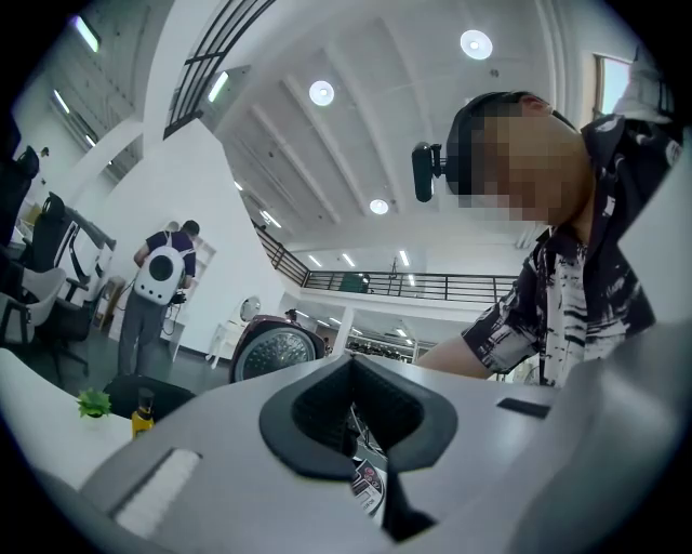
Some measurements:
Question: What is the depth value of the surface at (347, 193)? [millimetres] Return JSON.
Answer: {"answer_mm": 6282}

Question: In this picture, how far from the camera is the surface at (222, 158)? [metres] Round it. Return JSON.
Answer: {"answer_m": 2.39}

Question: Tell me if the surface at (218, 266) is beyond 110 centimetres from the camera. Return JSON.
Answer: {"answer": true}

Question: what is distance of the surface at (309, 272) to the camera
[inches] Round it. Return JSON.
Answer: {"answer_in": 278}

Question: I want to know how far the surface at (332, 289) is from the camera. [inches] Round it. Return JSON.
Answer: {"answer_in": 243}

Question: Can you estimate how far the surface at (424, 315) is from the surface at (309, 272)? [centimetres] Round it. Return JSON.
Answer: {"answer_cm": 494}

